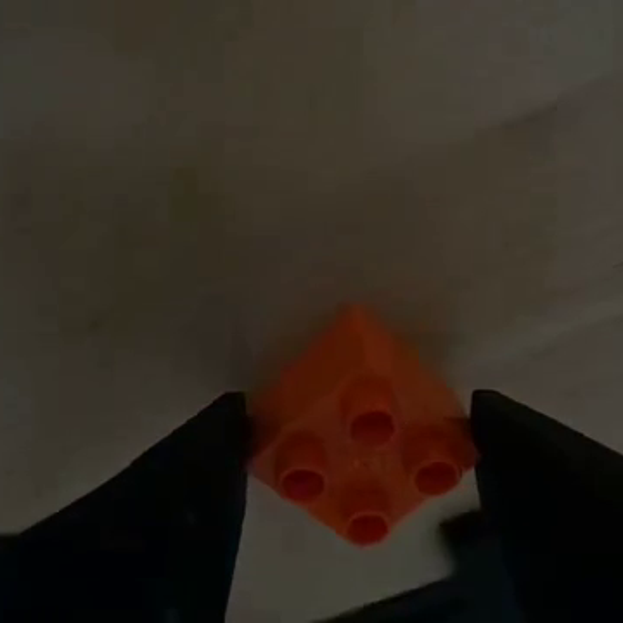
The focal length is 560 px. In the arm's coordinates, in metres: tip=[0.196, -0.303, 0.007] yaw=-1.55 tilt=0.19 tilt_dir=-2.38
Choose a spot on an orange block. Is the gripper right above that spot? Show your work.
Orange block: pixel (359, 440)
Where the gripper would land: (364, 415)
Gap right in the picture ≈ -0.004 m
Gap up in the picture ≈ 0.006 m, after correcting for the viewing angle (in raw pixels, the point is below the landing spot)
Picture right, in the arm's axes = (cos(yaw), sin(yaw)) = (cos(-1.55), sin(-1.55)) = (0.021, -1.000)
Picture up, in the arm's axes = (-sin(yaw), cos(yaw)) = (1.000, 0.021)
Move = gap right · picture right + gap up · picture up = -0.004 · (0.021, -1.000) + 0.006 · (1.000, 0.021) = (0.006, 0.004) m
Goal = tip + move = (0.196, -0.303) + (0.006, 0.004) = (0.202, -0.299) m
Length of the move = √(0.006² + 0.004²) = 0.007 m
Lined up (within 0.02 m)? 0.007 < 0.02, so yes
